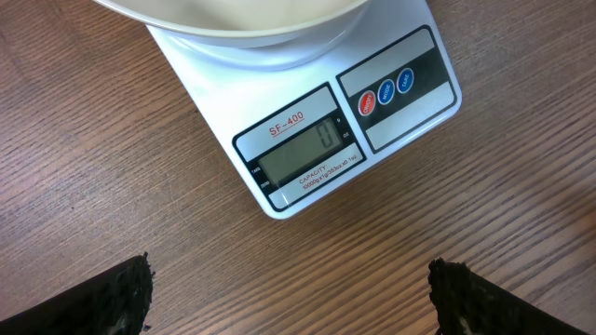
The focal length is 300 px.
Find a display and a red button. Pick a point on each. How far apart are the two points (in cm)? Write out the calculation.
Display: at (318, 140), depth ≈ 18.7 cm
Red button: at (367, 103), depth ≈ 18.8 cm
Difference in the image plane ≈ 3.9 cm
Depth difference = 18.8 - 18.7 = 0.1 cm
Straight-line distance = sqrt(difference in the image plane^2 + depth difference^2) = sqrt(3.9^2 + 0.1^2) = 3.9 cm
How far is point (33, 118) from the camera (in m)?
0.18
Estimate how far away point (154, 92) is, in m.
0.19
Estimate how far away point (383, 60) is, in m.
0.18
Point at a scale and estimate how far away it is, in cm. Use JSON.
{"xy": [315, 102], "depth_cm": 18.1}
